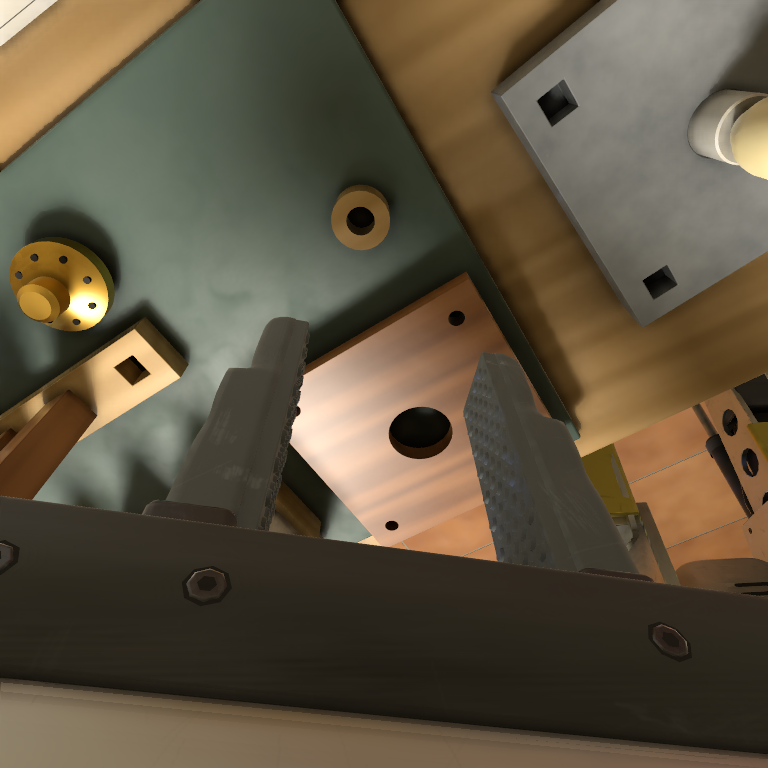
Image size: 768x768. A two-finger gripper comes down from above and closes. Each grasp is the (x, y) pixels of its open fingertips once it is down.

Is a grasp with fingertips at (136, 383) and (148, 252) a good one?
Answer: No

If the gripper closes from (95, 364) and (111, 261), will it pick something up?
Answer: No

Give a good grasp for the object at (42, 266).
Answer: [[16, 321], [117, 243]]

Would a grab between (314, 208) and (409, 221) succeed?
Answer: Yes

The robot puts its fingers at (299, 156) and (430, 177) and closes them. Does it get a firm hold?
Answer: No

